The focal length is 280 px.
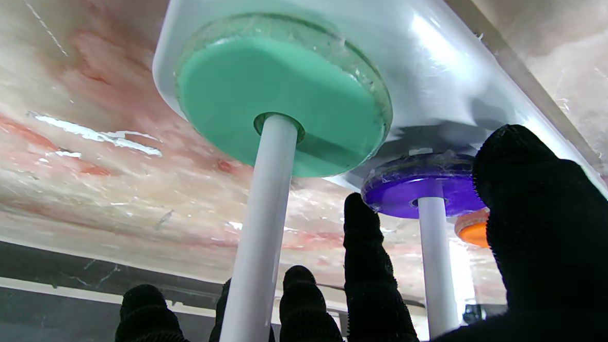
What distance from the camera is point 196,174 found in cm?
17.9

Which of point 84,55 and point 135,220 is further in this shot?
point 135,220

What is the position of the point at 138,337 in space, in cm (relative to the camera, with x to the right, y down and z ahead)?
(-5.6, 5.7, 9.7)

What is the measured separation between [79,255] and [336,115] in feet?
1.746

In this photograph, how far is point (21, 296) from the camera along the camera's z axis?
1.266 feet

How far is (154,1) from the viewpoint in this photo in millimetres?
78

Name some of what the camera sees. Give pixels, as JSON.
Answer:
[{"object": "green ring", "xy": [283, 97]}]

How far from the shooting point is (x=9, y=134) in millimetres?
156

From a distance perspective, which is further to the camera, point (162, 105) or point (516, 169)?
point (162, 105)

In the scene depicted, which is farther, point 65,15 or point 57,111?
point 57,111

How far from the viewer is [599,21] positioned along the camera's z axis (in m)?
0.069

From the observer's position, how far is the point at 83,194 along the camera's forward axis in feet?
0.775

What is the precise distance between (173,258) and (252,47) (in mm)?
528

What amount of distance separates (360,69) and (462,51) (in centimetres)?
2.8

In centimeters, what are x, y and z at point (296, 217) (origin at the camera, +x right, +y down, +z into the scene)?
(-0.6, 3.9, 24.0)

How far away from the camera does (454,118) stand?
96 millimetres

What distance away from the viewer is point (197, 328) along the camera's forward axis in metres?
0.497

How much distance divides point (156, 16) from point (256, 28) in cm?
3.4
